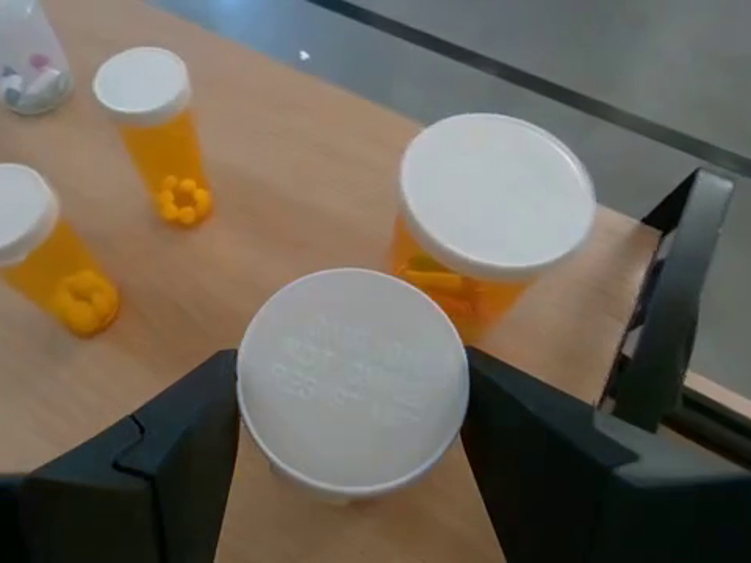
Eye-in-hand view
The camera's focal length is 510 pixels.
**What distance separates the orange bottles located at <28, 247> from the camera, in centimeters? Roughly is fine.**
12

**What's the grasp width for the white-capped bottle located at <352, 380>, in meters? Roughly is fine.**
0.04

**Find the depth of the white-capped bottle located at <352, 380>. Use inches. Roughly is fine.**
4

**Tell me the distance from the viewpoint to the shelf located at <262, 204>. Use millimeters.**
189

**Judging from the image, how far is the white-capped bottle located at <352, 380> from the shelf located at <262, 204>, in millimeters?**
109

